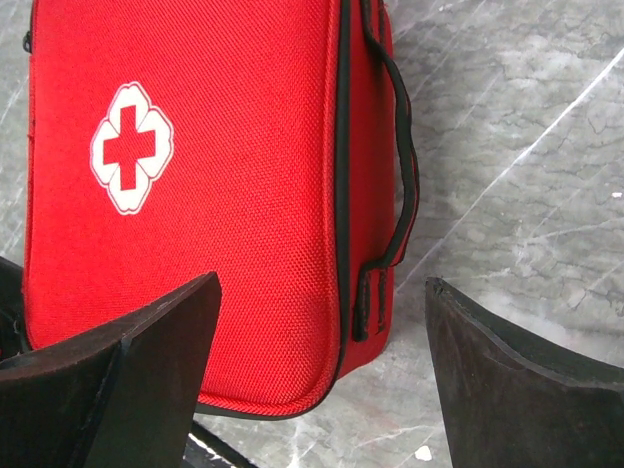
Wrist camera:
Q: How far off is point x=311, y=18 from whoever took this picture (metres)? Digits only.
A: 0.180
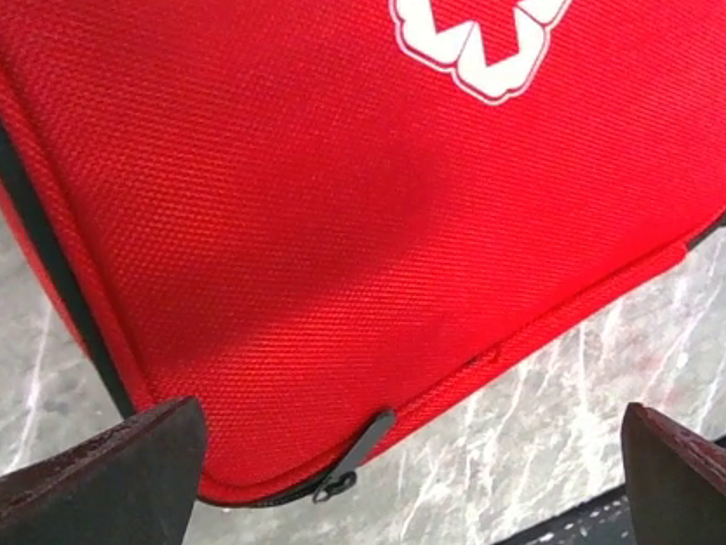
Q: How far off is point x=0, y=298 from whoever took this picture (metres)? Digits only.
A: 0.252
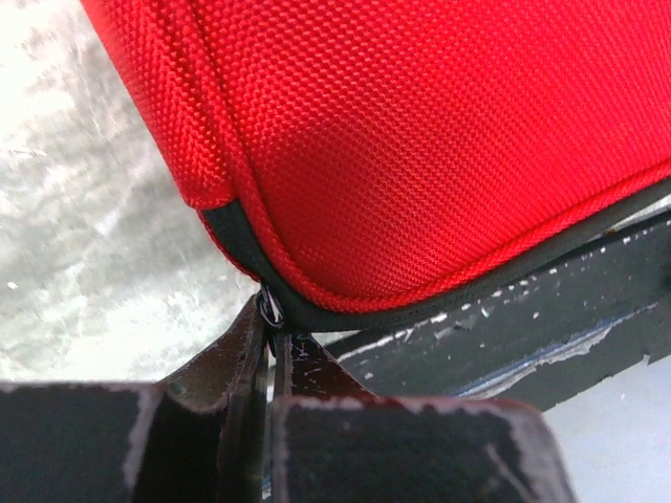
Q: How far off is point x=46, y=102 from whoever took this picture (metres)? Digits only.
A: 0.145
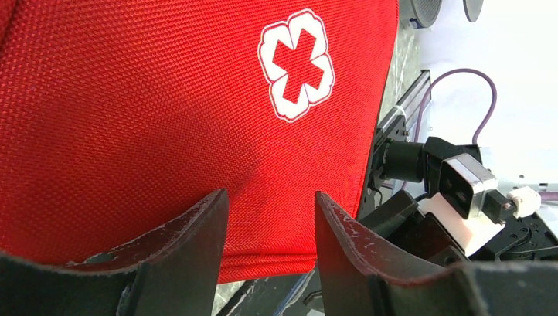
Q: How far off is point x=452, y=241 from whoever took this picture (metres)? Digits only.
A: 0.264
